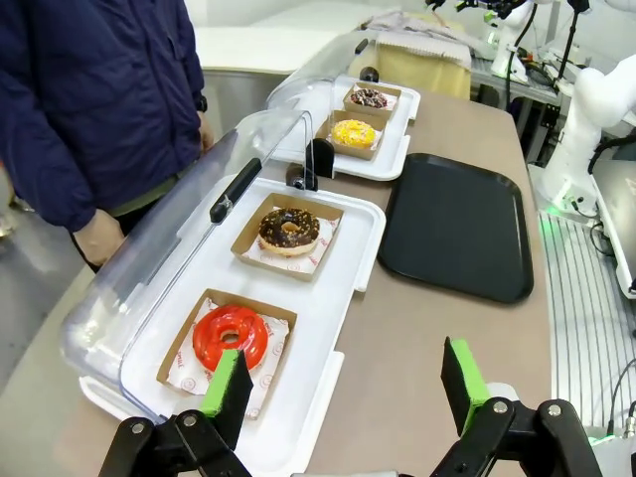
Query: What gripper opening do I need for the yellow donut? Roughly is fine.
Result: 9 cm
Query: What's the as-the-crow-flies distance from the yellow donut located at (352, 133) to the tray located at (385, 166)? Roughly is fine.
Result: 10 cm
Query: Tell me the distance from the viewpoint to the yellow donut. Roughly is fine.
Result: 73 cm
